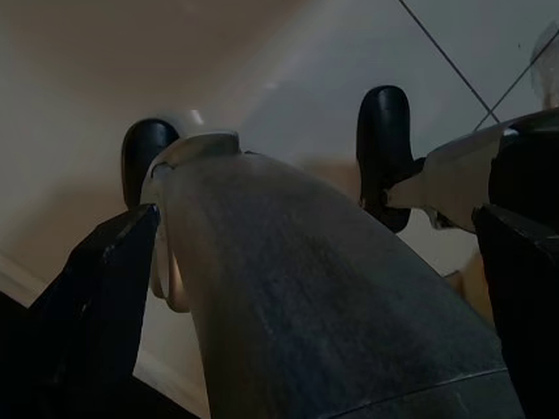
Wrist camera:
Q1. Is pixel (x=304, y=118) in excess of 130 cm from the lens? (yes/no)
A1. No.

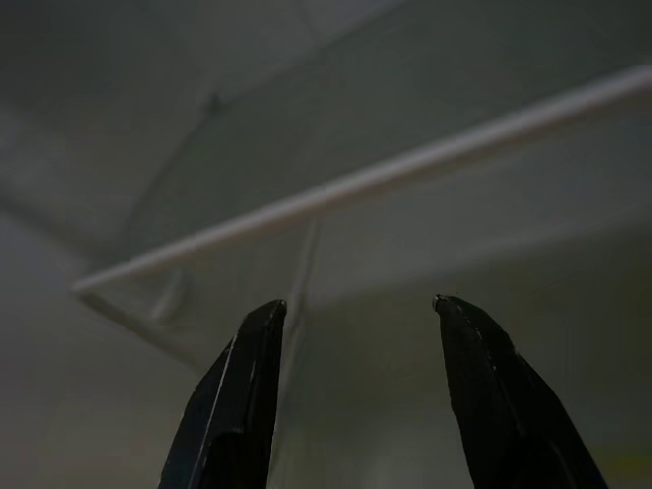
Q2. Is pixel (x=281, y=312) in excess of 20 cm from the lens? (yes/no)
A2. No.

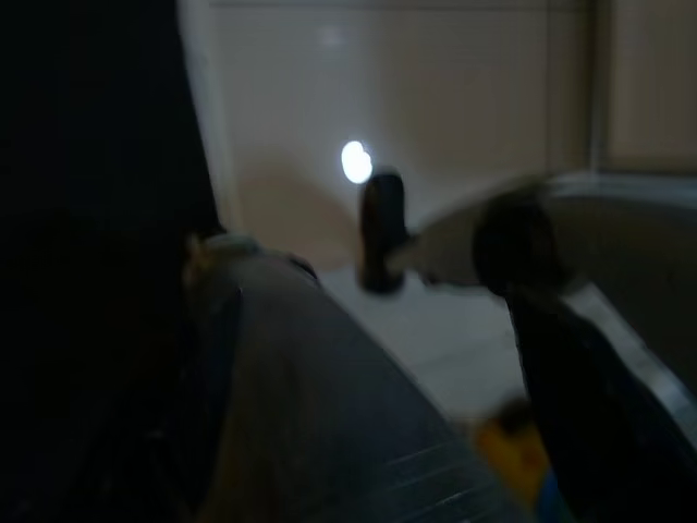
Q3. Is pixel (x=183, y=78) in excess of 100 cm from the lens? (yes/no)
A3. No.

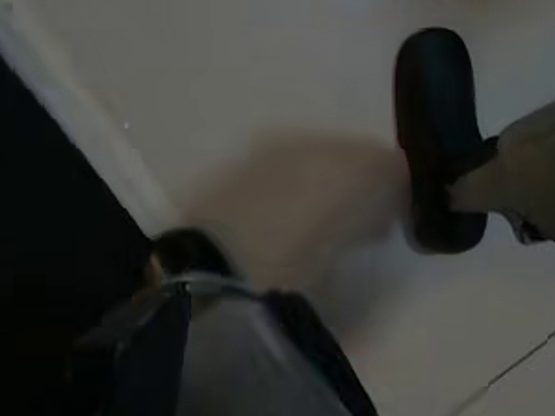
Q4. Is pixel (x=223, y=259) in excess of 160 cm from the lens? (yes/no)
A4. No.

